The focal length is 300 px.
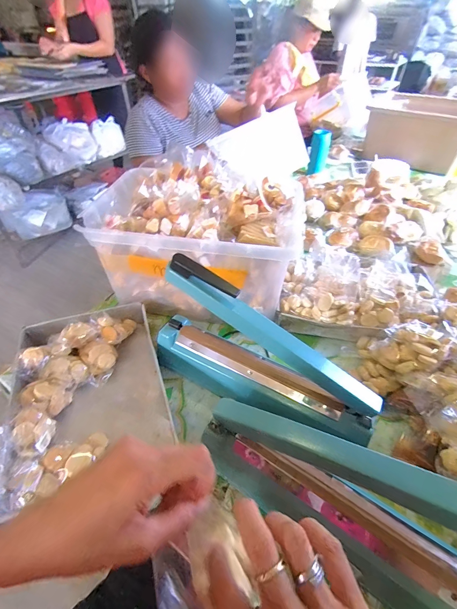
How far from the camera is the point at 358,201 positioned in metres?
1.00

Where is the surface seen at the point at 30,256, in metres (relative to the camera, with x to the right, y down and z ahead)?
(-1.309, -0.318, 2.015)

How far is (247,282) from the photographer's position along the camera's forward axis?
58.7 cm

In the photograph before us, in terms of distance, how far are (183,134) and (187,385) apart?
977mm

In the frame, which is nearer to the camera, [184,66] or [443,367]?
[443,367]

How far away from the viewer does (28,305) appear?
6.664 feet

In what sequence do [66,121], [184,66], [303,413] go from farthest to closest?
[66,121] > [184,66] > [303,413]

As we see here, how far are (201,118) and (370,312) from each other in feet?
3.32

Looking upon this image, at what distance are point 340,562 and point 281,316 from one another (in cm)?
48.0

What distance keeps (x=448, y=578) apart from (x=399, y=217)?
819 millimetres

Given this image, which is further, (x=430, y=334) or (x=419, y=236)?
(x=419, y=236)

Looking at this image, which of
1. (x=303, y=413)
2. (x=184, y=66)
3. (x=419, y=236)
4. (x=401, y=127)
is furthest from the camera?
(x=401, y=127)

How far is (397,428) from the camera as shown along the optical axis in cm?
51.2

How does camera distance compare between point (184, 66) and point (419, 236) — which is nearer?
point (419, 236)

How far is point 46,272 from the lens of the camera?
6.752ft

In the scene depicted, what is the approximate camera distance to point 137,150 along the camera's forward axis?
3.658ft

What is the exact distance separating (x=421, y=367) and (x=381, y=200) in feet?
2.23

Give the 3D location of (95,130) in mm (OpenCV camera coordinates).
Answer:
(-868, -1138, 1982)

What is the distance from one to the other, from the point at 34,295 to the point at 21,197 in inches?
24.69

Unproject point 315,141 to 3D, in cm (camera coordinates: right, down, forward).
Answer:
(35.0, -65.6, 122.2)

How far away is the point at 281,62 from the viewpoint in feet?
5.48

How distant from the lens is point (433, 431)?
0.46 metres

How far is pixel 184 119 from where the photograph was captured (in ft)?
3.82
